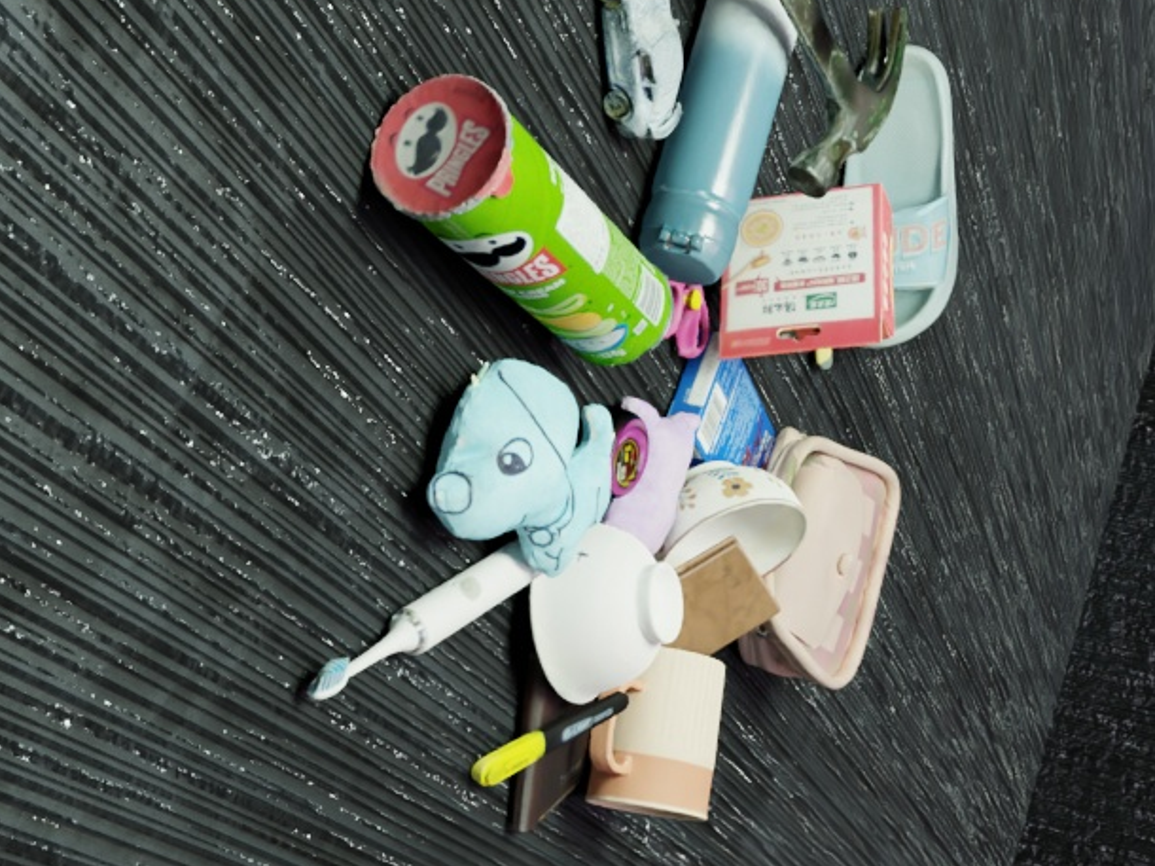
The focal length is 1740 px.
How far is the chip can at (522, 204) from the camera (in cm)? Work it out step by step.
Opposite edges: (397, 100), (648, 351)
True span across the view ≈ 18.6 cm
Span in pixels = √((648 − 397)² + (351 − 100)²) = 355 px
Distance = focal length × true span ÷ span in pixels = 1740 × 18.6 ÷ 355 = 91.2 cm
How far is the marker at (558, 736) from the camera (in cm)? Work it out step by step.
Opposite edges: (472, 779), (632, 690)
True span across the view ≈ 11.3 cm
Span in pixels = √((632 − 472)² + (779 − 690)²) = 183 px
Distance = focal length × true span ÷ span in pixels = 1740 × 11.3 ÷ 183 = 107.4 cm
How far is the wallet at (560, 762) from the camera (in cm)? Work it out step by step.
Opposite edges: (527, 646), (509, 832)
True span across the view ≈ 12.0 cm
Span in pixels = √((527 − 509)² + (832 − 646)²) = 187 px
Distance = focal length × true span ÷ span in pixels = 1740 × 12.0 ÷ 187 = 111.7 cm
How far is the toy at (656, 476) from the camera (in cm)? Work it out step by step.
Opposite edges: (679, 413), (650, 552)
True span across the view ≈ 9.3 cm
Span in pixels = √((679 − 650)² + (552 − 413)²) = 142 px
Distance = focal length × true span ÷ span in pixels = 1740 × 9.3 ÷ 142 = 114.0 cm
